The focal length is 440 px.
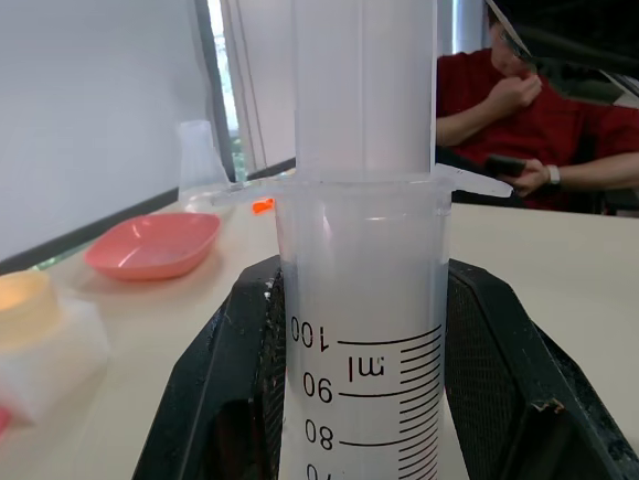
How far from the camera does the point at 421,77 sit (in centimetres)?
8.0

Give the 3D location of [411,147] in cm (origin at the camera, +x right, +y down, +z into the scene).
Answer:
(1.7, -1.7, 8.1)

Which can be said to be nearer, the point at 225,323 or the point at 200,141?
the point at 225,323

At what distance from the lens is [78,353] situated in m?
0.352

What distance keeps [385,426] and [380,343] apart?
0.017 m

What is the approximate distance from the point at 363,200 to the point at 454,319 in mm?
30

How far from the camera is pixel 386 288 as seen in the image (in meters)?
0.078

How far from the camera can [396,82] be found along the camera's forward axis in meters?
0.078

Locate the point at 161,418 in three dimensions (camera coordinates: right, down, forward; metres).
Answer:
(-0.022, 0.025, 0.060)

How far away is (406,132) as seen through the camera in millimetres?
81

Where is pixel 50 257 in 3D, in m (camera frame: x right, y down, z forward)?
(-0.455, 0.030, 0.729)

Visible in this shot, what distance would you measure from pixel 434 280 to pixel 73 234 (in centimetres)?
81.3

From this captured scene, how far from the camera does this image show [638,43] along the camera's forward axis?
3.56 inches

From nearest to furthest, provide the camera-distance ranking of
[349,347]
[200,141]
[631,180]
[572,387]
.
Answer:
1. [572,387]
2. [349,347]
3. [200,141]
4. [631,180]

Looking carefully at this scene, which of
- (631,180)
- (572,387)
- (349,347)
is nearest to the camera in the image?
(572,387)

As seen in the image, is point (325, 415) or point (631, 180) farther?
point (631, 180)

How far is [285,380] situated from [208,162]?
59.7 cm

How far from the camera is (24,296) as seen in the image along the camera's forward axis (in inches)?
13.52

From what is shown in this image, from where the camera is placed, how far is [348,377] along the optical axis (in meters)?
0.082

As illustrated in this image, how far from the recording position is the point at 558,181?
107.1 cm

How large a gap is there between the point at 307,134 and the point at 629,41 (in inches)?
2.84

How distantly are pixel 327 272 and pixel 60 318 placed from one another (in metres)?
0.349
